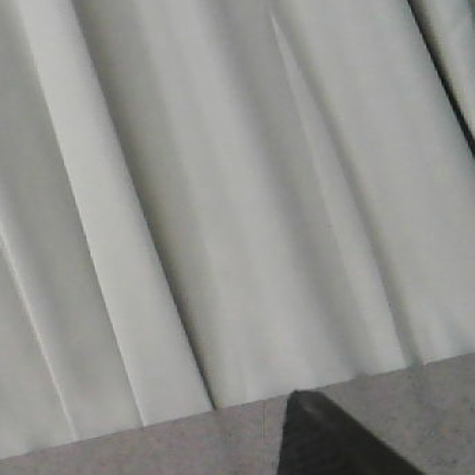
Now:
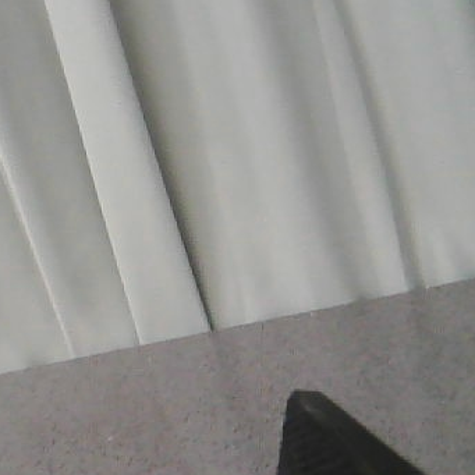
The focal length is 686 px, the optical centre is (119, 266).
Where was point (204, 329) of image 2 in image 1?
[206, 409]
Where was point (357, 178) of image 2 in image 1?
[349, 258]
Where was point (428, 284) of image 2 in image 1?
[426, 360]
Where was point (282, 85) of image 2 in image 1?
[273, 172]
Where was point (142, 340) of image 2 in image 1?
[145, 421]
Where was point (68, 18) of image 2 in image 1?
[74, 114]
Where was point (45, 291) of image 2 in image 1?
[49, 373]
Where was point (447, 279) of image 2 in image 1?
[445, 355]
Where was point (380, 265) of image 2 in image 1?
[378, 342]
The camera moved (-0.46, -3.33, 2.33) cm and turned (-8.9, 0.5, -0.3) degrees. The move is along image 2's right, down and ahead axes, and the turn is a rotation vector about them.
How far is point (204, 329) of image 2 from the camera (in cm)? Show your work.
Match in image 1: (206, 409)
Lens distortion: small
With the camera's turn undone = (206, 409) rotated by (8.9, -0.5, 0.3) degrees = (198, 301)
Parallax in y = 301 - 329 = -28 px
Pixels from centre = 301 - 266 = 35 px
Depth = (focal length * move down - pixels from centre * move ahead) / parallax = (686 * (-3.33) - 35 * 2.33) / (-28) = (-2284.38 - 81.55) / (-28) = -2365.93 / (-28) = 84.5 cm
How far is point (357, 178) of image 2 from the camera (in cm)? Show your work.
Match in image 1: (349, 258)
Lens distortion: small
With the camera's turn undone = (349, 258) rotated by (8.9, -0.5, 0.3) degrees = (346, 152)
Parallax in y = 152 - 178 = -26 px
Pixels from centre = 152 - 266 = -114 px
Depth = (focal length * move down - pixels from centre * move ahead) / parallax = (686 * (-3.33) - (-114) * 2.33) / (-26) = (-2284.38 - (-265.62)) / (-26) = -2018.76 / (-26) = 77.6 cm
